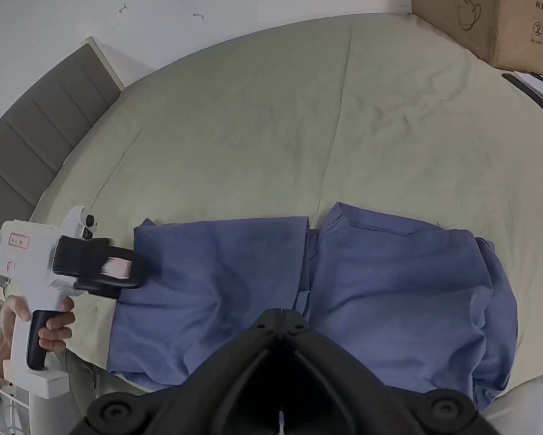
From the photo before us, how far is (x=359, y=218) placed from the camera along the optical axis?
0.218 meters

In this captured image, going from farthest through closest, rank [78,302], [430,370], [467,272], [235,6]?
[235,6] > [78,302] > [467,272] > [430,370]

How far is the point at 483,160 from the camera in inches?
8.93

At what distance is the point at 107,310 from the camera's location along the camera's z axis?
26.5 cm

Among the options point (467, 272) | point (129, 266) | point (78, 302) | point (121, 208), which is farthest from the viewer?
point (121, 208)

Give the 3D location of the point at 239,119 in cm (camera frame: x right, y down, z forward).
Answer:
(-5.9, -17.9, 41.2)

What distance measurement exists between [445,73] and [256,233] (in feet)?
1.610

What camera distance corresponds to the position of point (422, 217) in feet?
0.720

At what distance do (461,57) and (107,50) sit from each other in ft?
4.932

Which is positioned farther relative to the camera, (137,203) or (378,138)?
(137,203)

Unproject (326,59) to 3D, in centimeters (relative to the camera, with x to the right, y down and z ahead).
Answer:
(12.7, -36.8, 47.1)

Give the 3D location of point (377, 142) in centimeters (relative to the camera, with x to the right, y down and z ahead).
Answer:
(14.2, -10.1, 29.1)

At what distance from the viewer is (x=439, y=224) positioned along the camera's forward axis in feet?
0.688

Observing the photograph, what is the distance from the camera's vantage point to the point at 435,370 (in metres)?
0.131

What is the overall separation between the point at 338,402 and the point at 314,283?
15.0cm

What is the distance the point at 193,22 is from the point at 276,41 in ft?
1.638

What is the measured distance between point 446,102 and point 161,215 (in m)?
0.492

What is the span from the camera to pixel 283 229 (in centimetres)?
23.7

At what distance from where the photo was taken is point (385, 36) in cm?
50.2

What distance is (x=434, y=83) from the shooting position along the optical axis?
1.090ft

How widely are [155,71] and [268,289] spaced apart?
1.212 m

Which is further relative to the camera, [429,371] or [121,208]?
[121,208]

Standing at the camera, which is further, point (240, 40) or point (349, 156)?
point (240, 40)
